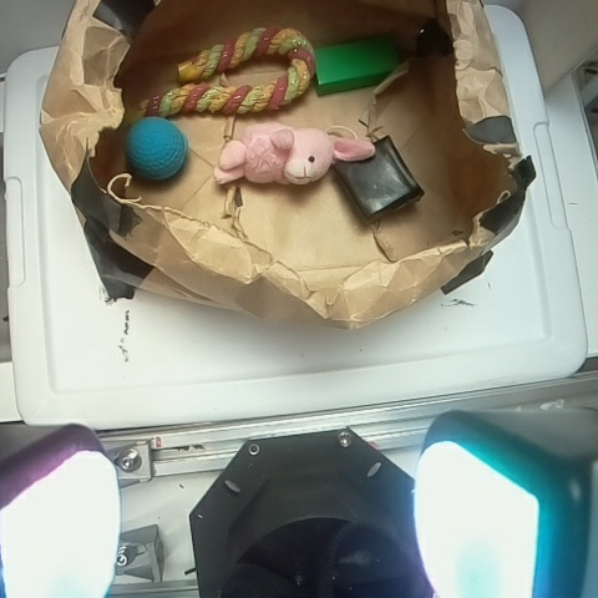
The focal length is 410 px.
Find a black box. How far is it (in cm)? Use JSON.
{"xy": [376, 183], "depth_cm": 27.3}
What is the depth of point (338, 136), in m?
0.30
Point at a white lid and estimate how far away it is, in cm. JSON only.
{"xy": [288, 356], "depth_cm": 29.8}
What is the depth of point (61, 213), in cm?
31.2
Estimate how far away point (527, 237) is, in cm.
30.2
